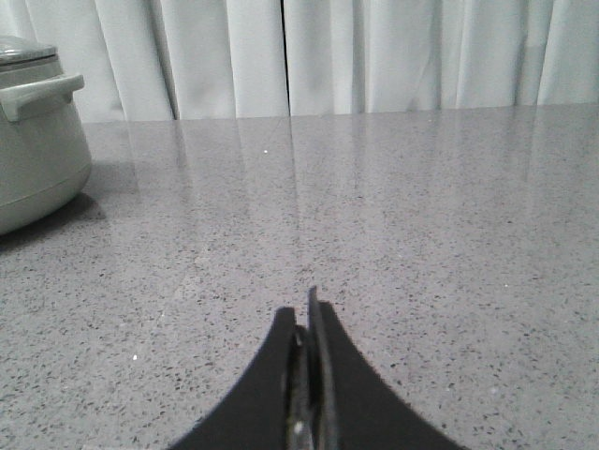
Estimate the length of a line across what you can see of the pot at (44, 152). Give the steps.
Actual size ≈ 14.5 cm
Edge pixels: (45, 45), (45, 215)
Apparent size = 215 − 45 = 170 px
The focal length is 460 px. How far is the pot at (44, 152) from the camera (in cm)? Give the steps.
Depth = focal length × actual size ÷ apparent size = 460 × 14.5 ÷ 170 = 39.2 cm
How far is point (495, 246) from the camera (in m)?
0.33
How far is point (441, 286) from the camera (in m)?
0.29
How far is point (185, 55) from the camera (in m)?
0.74
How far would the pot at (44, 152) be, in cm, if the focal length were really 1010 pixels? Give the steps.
Depth = focal length × actual size ÷ apparent size = 1010 × 14.5 ÷ 170 = 86.1 cm
